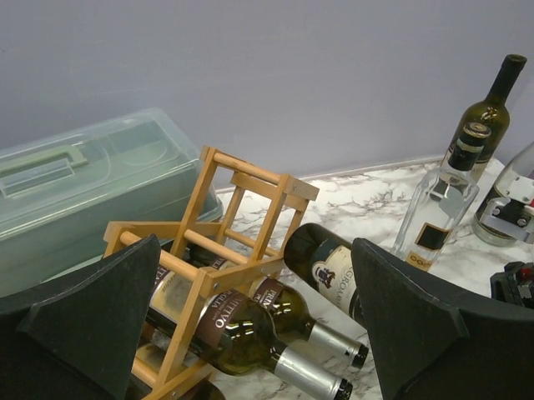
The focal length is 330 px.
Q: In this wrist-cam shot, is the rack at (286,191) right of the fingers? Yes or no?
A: yes
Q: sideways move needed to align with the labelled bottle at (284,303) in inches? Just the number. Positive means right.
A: 1.0
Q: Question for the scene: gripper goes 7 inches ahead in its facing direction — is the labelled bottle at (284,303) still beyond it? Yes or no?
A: no
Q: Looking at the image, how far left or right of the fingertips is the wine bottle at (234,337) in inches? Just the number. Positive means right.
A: -1.0
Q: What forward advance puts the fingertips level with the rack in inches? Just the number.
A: 6.6
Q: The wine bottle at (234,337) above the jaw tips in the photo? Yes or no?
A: no
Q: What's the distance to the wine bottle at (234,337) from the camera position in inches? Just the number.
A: 11.9
